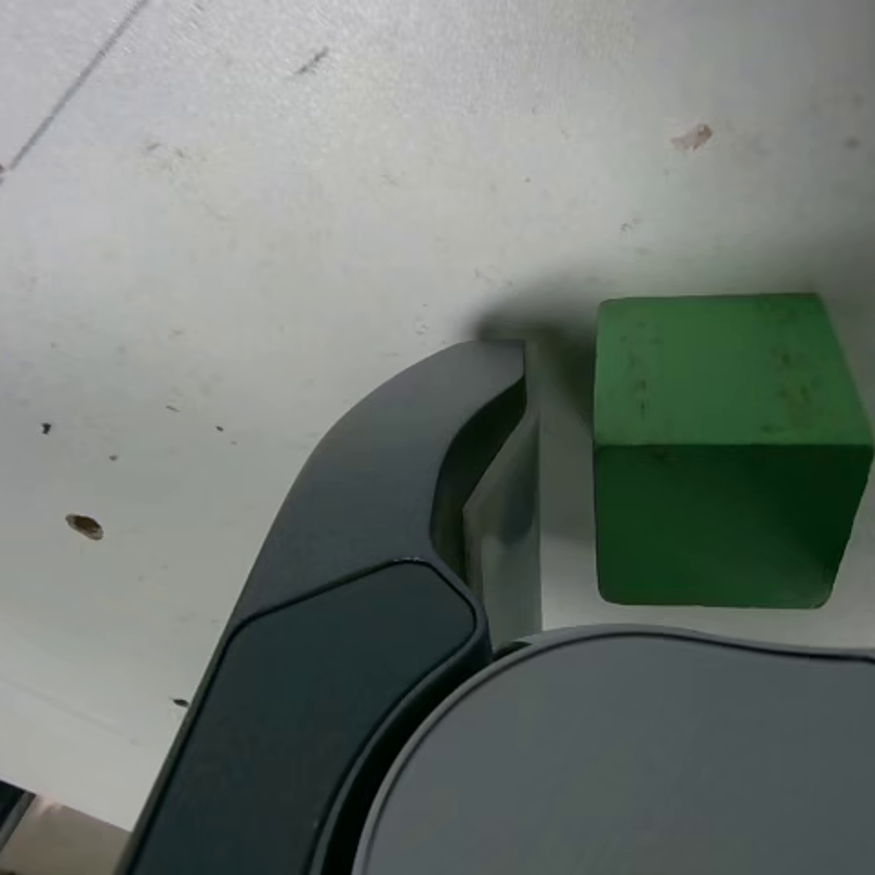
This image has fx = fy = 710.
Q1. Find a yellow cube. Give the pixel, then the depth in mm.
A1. I can't find the yellow cube in this picture.

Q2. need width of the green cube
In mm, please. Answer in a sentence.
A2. The breadth of the green cube is about 37 mm.

